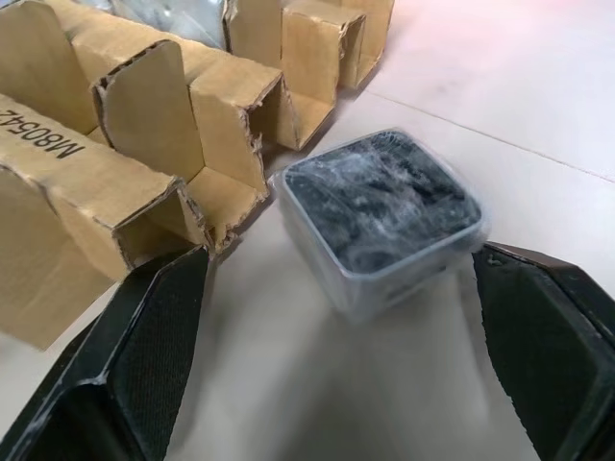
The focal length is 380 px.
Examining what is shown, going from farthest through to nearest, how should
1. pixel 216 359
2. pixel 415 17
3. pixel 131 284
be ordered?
pixel 415 17 → pixel 216 359 → pixel 131 284

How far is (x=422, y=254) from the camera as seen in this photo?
0.276 feet

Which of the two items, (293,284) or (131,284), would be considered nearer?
(131,284)

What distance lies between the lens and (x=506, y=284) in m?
0.08

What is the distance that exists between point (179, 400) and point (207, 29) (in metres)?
0.10

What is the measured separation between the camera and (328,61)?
0.410ft

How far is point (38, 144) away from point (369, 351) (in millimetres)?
93

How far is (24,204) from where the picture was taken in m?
0.08

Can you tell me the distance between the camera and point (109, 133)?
0.09 metres

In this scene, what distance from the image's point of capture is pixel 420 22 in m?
0.20

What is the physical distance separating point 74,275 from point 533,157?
0.15 metres

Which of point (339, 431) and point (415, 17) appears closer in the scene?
point (339, 431)

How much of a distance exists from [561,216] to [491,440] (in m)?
0.08

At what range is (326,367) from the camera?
0.09 metres

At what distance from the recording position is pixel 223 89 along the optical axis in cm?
10.2

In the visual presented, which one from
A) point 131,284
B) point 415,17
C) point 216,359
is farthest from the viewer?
point 415,17

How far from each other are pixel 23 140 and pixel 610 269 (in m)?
0.16

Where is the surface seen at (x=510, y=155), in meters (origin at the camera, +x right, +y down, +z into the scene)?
(0.077, -0.028, 0.140)

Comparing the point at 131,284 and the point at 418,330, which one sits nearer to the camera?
the point at 131,284

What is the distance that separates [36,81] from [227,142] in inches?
2.40

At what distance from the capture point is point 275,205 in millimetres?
127

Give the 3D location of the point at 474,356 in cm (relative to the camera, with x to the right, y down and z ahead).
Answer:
(4.3, 3.2, 9.4)

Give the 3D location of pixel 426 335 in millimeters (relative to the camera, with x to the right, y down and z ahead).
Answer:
(32, 27, 97)
